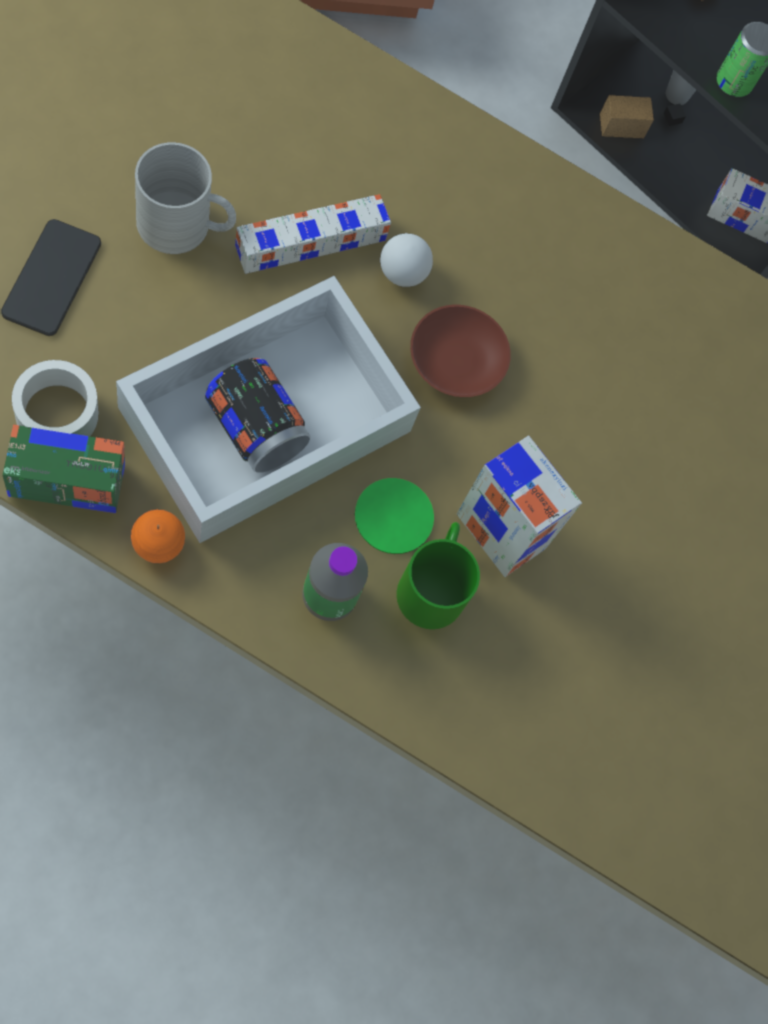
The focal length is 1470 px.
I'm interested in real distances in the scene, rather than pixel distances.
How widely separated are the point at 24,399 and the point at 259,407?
0.285m

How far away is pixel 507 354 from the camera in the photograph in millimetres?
1860

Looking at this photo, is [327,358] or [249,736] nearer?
[327,358]

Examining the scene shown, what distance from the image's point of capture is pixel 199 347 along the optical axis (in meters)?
1.749

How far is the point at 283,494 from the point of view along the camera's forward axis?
5.784 ft

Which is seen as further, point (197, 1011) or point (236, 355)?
point (197, 1011)

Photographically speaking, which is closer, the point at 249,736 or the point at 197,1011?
the point at 197,1011

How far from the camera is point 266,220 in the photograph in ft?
6.072

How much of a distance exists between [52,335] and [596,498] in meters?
0.703

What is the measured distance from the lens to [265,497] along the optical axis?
173.1cm

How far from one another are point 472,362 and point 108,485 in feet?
1.630

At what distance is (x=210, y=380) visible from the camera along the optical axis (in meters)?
1.815

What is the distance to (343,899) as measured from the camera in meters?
2.302

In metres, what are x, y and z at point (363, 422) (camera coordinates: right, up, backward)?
(-0.025, 0.111, -1.826)

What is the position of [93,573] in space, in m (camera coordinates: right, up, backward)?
(-0.478, -0.101, -2.419)

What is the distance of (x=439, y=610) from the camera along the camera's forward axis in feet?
5.494

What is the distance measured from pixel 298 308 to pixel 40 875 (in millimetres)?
1014
